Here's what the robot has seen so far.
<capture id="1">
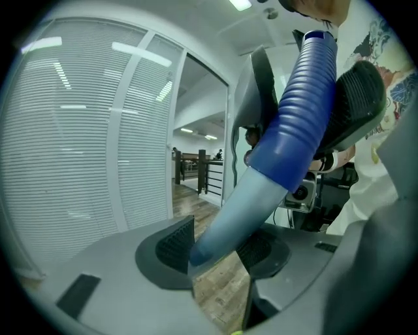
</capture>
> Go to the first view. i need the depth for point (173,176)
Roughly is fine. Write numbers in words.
one hundred seventy-two inches
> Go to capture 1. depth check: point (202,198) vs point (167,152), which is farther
point (202,198)
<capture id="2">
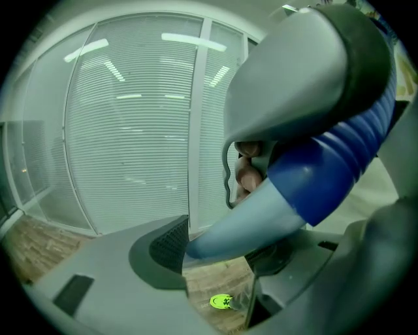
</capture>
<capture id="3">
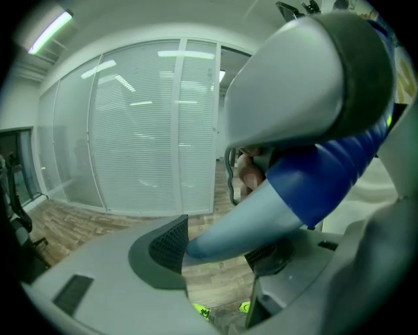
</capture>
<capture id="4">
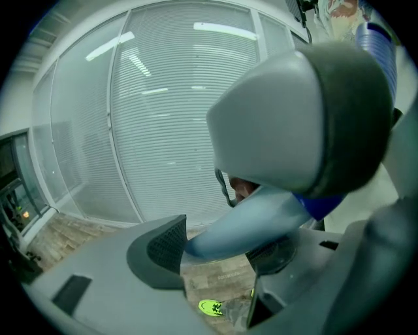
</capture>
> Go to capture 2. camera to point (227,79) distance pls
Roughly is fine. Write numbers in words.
twenty-nine inches
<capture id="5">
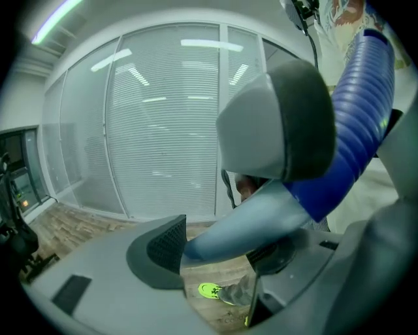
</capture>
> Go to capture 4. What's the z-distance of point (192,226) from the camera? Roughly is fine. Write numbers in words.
forty-one inches
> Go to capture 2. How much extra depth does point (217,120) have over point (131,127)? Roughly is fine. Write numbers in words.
nine inches
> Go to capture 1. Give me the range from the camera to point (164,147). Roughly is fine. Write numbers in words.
thirty-four inches
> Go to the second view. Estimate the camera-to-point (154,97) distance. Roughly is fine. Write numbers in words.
twenty-four inches
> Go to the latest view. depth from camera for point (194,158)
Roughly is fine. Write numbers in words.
thirty-eight inches
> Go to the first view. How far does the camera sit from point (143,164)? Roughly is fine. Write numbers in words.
twenty-nine inches
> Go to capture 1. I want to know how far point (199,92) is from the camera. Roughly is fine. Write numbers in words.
one hundred four inches
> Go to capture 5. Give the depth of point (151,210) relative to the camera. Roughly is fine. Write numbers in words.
forty-three inches
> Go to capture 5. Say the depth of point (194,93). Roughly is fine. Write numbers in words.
thirty-one inches
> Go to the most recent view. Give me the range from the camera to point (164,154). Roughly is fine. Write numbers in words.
thirty-six inches
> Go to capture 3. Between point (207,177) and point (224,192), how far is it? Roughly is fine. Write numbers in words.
thirty-eight inches
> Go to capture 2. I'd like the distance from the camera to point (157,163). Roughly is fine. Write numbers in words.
thirty inches
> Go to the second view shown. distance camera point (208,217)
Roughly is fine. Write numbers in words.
forty-four inches
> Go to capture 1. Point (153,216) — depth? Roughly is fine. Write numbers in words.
thirty-two inches
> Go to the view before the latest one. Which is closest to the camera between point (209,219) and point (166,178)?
point (166,178)
